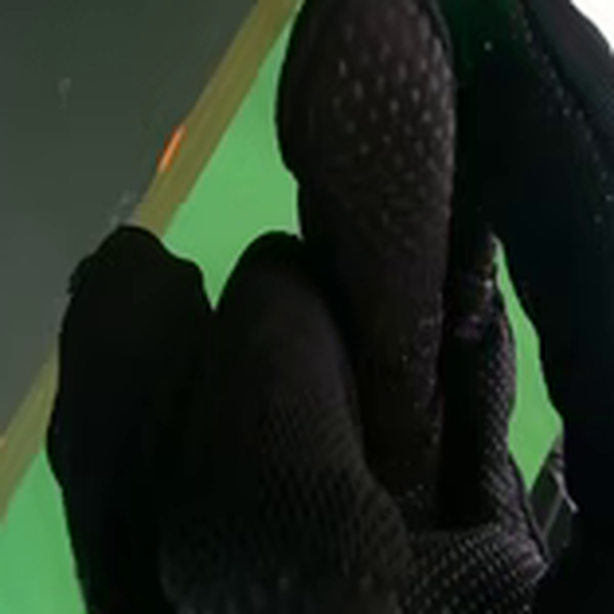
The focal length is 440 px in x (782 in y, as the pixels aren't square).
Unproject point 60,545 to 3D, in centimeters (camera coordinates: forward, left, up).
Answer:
(118.5, 63.7, -34.6)

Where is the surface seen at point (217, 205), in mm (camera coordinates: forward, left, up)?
(1199, 242, 156)

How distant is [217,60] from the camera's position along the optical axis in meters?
0.30

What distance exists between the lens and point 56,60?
7.09 inches

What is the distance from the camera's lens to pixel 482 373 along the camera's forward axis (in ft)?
0.33

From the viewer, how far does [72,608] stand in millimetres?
1194

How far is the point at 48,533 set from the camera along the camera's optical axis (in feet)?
3.88

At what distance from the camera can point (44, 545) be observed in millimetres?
1182

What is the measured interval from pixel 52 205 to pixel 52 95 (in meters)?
0.04

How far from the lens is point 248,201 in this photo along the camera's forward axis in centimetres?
120.8

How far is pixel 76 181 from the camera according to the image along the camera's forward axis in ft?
0.75

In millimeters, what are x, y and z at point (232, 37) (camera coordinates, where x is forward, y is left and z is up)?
(297, 50, 104)

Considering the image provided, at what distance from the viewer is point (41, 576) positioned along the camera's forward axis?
1.19m
